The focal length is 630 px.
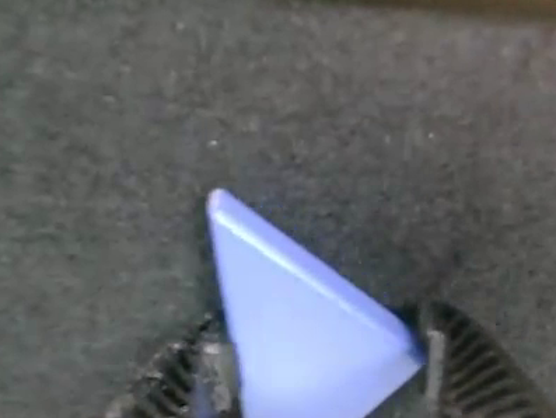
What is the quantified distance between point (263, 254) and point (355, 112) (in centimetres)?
2.8

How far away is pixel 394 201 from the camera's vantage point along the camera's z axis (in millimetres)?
112

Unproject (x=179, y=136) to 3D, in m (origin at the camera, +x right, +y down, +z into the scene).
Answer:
(-0.016, -0.012, 0.105)

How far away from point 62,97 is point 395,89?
5.2 centimetres

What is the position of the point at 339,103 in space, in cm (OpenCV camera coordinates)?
(1.0, -1.7, 10.4)

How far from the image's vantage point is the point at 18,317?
0.119 m

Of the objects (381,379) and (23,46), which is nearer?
(23,46)

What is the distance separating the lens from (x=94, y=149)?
10.5cm

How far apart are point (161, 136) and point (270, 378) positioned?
0.048 metres

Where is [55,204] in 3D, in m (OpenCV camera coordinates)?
(-0.037, -0.001, 0.109)

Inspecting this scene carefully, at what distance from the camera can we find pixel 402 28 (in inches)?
3.89

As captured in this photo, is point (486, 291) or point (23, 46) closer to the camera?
point (23, 46)

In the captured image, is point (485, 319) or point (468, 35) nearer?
point (468, 35)

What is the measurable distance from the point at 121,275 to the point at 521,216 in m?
0.074

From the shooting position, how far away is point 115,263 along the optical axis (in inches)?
4.53

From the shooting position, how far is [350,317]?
112 mm

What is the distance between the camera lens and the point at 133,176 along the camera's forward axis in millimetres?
108

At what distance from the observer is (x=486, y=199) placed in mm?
113

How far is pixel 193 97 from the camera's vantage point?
4.02 inches

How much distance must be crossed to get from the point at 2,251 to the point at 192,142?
0.038 m

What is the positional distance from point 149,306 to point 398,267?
0.154 ft
